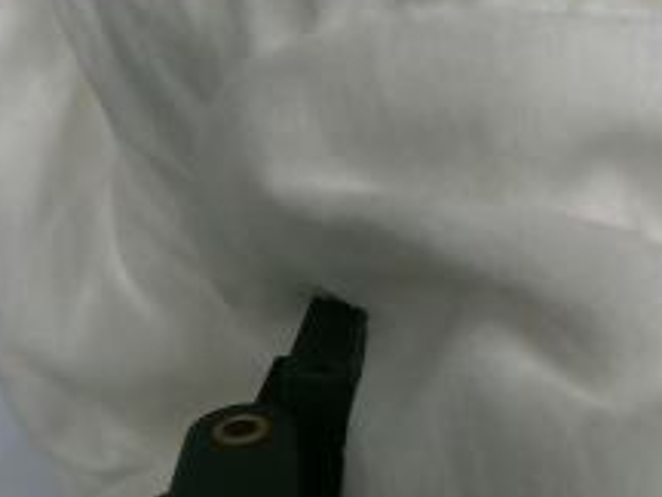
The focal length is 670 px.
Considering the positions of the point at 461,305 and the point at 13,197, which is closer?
the point at 461,305

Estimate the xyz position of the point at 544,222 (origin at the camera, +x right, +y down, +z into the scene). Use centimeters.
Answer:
(2.4, -0.3, 7.4)

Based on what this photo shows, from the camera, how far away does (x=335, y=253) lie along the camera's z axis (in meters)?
0.090

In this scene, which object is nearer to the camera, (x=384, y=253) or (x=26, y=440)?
(x=384, y=253)

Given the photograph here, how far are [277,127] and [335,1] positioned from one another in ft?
0.059

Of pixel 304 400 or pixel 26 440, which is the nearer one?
pixel 304 400

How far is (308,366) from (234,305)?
0.038 metres

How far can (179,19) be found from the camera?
101 mm

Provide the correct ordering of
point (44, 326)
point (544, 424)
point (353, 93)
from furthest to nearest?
point (44, 326) → point (353, 93) → point (544, 424)

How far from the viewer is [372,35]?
0.085 meters

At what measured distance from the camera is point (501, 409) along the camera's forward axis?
0.065m

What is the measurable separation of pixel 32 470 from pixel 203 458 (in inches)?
3.85

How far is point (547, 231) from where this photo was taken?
0.072 metres

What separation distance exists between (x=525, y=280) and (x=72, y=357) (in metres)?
0.088

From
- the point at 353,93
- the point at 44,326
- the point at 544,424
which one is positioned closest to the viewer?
the point at 544,424

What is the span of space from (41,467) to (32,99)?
78 millimetres

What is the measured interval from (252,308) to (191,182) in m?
0.023

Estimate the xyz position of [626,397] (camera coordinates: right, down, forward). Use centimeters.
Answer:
(2.9, 1.4, 6.1)

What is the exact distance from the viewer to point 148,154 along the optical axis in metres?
0.120

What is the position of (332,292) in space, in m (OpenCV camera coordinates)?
(0.001, 0.006, 0.097)

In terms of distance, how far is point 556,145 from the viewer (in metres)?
0.077

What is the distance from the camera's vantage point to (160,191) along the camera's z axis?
0.124 m

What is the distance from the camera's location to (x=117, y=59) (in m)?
0.110
